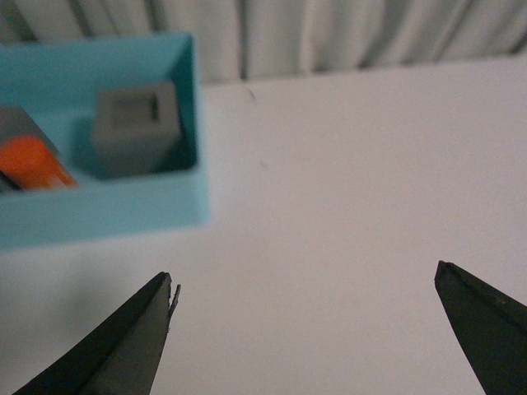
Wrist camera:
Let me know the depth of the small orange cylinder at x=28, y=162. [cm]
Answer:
About 33.2 centimetres.
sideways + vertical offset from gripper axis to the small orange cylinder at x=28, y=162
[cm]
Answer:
25.0 centimetres left and 6.2 centimetres down.
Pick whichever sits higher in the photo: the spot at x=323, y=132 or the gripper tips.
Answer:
The spot at x=323, y=132.
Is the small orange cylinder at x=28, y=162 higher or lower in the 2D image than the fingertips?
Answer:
Higher.
